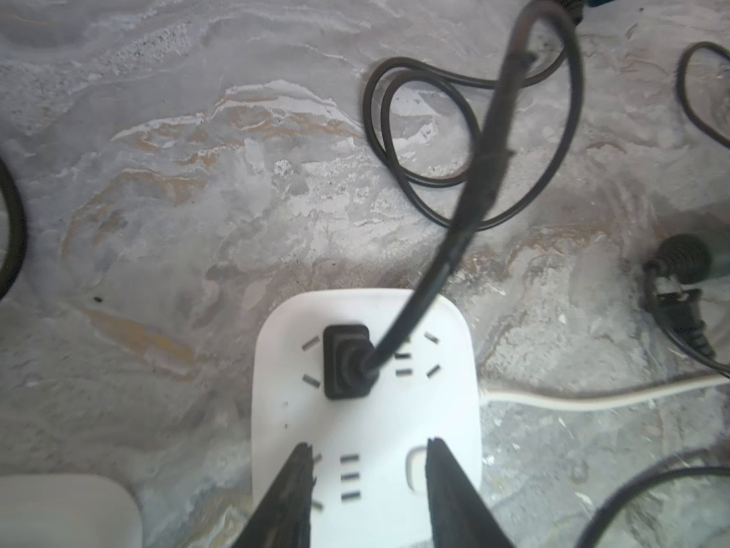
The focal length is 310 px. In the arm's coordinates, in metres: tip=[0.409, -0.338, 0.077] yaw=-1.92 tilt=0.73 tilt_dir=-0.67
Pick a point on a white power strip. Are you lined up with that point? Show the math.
White power strip: at (367, 436)
Going straight down, the gripper lands at: (351, 432)
Gap right in the picture ≈ 0.007 m
Gap up in the picture ≈ -0.002 m
Picture right, in the arm's axes = (cos(yaw), sin(yaw)) = (cos(-1.92), sin(-1.92)) = (-0.342, -0.940)
Picture up, in the arm's axes = (-sin(yaw), cos(yaw)) = (0.940, -0.342)
Move = gap right × picture right + gap up × picture up = 0.007 × (-0.342, -0.940) + (-0.002) × (0.940, -0.342) = (-0.004, -0.006) m
Target = tip + move = (0.409, -0.338) + (-0.004, -0.006) = (0.405, -0.344) m
Length of the move = √((-0.004)² + (-0.006)²) = 0.007 m
Lined up (within 0.02 m)? 0.007 < 0.02, so yes
